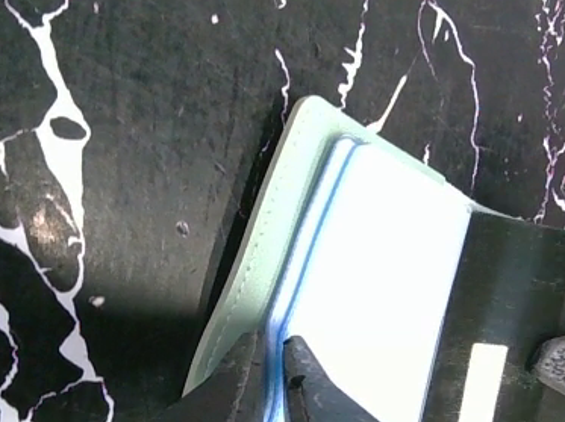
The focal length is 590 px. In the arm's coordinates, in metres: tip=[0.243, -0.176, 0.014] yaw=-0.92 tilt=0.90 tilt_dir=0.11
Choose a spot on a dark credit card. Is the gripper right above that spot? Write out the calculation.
Dark credit card: at (533, 315)
Where the gripper would land: (270, 349)
Gap right in the image ≈ 0.089 m
Gap up in the image ≈ 0.003 m
Image right, in the arm's axes = (cos(yaw), sin(yaw)) = (cos(-0.92), sin(-0.92)) = (0.606, -0.796)
Image up, in the arm's axes = (-sin(yaw), cos(yaw)) = (0.796, 0.606)
Move = gap right × image right + gap up × image up = 0.089 × (0.606, -0.796) + 0.003 × (0.796, 0.606) = (0.056, -0.069) m
Target = tip + move = (0.243, -0.176) + (0.056, -0.069) = (0.299, -0.245) m
Length of the move = √(0.056² + (-0.069)²) = 0.089 m
Lined up (within 0.02 m)? 0.089 ≥ 0.02, so no
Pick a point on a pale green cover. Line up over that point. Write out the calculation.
Pale green cover: at (264, 229)
Where the gripper would land: (270, 349)
Gap right in the image ≈ -0.001 m
Gap up in the image ≈ 0.031 m
Image right, in the arm's axes = (cos(yaw), sin(yaw)) = (cos(-0.92), sin(-0.92)) = (0.606, -0.796)
Image up, in the arm's axes = (-sin(yaw), cos(yaw)) = (0.796, 0.606)
Move = gap right × image right + gap up × image up = -0.001 × (0.606, -0.796) + 0.031 × (0.796, 0.606) = (0.024, 0.020) m
Target = tip + move = (0.243, -0.176) + (0.024, 0.020) = (0.267, -0.156) m
Length of the move = √(0.024² + 0.020²) = 0.031 m
Lined up already (within 0.02 m)? 0.031 ≥ 0.02, so no
